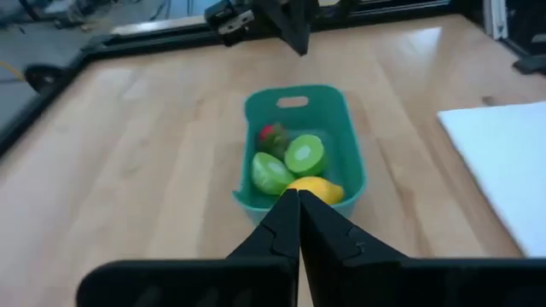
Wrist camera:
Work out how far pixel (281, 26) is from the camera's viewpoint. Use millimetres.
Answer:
291mm
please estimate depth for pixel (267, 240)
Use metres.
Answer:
0.066m
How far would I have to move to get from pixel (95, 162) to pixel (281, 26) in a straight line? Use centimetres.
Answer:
27.8cm
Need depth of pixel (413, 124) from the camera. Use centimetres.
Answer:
31.5cm
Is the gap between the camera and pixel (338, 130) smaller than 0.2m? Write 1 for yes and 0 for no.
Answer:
0
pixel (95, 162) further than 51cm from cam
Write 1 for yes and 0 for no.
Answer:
0
